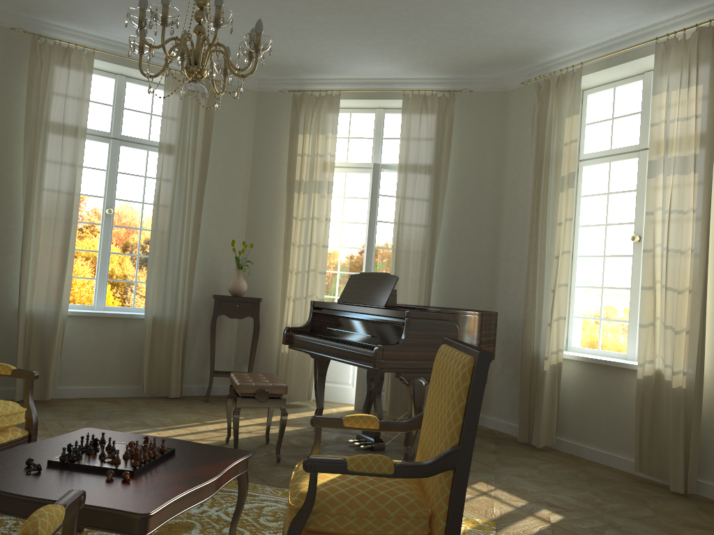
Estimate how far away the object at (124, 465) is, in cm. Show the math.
Edges: (47, 464), (174, 454)
Real span ≈ 52.7 cm
Span in the image = sqrt((174 - 47)^2 + (464 - 454)^2) = 127 px
Focal length ≈ 620 px
Distance from the camera = focal length * real span / span in the image = 620 * 52.7 / 127 = 257.3 cm
